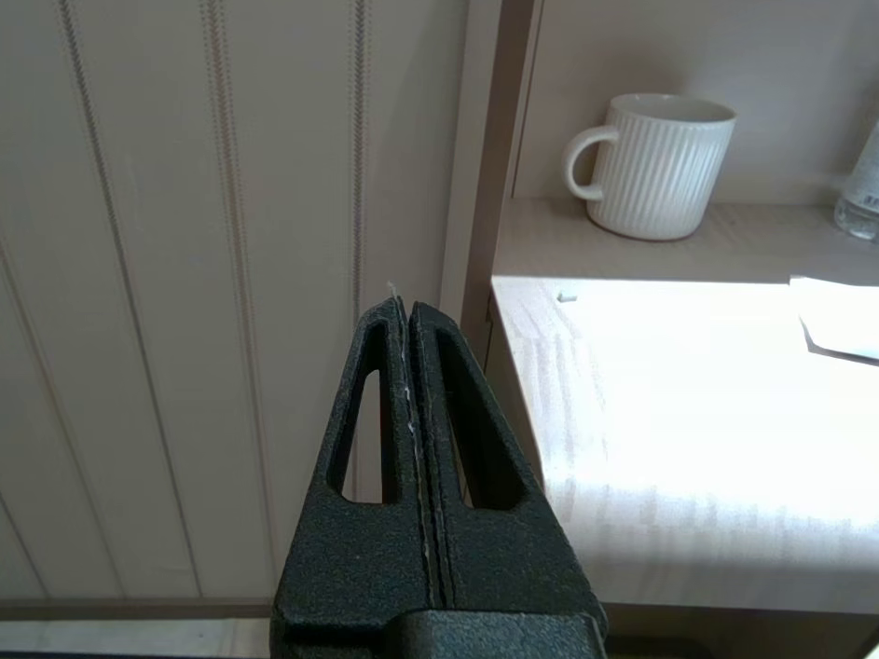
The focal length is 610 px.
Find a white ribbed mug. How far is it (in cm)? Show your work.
Pixel: (665, 134)
Edge pixels: (575, 137), (713, 183)
Apparent size = √((713 − 575)² + (183 − 137)²) = 145 px
Physical size ≈ 11.5 cm
Distance from the camera = focal length × physical size / apparent size = 610 × 11.5 / 145 = 48.4 cm
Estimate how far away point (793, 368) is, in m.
0.325
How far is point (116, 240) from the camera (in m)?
0.649
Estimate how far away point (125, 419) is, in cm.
81.1
